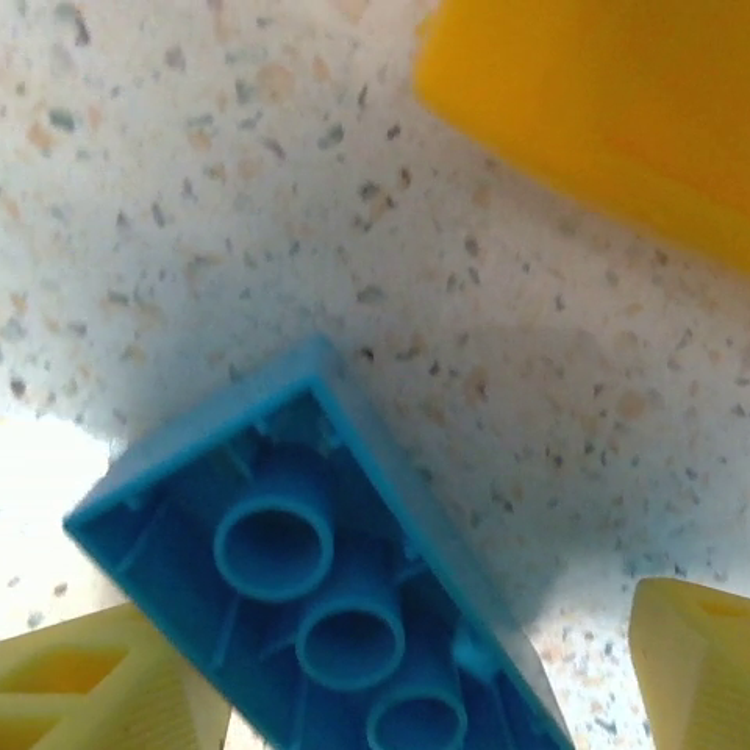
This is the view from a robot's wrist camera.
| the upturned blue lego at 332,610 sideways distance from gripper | 13 millimetres left |
